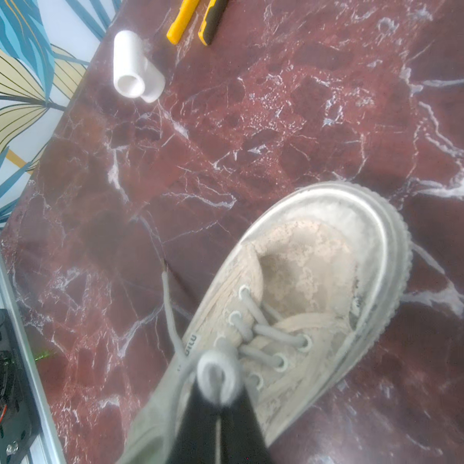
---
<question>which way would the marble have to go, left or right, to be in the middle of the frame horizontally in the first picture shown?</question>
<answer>left</answer>
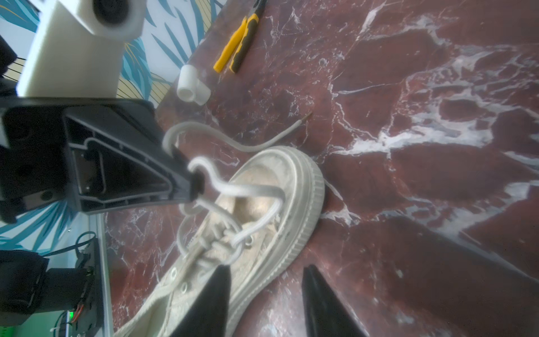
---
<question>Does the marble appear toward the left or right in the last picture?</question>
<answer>right</answer>
